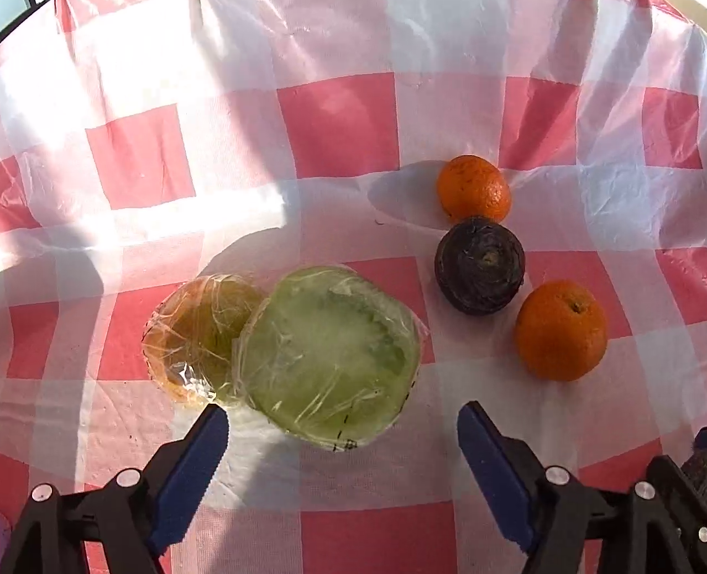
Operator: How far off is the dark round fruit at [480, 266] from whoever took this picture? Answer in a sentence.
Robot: I'd say 13.5 centimetres.
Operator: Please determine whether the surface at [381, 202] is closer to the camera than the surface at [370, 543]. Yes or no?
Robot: no
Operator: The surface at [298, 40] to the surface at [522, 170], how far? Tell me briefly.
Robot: Roughly 13.7 centimetres.
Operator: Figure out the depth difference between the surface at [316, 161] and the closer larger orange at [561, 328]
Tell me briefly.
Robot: 6.0 centimetres farther.
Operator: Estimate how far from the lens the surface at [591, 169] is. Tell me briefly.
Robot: About 16.4 centimetres from the camera.
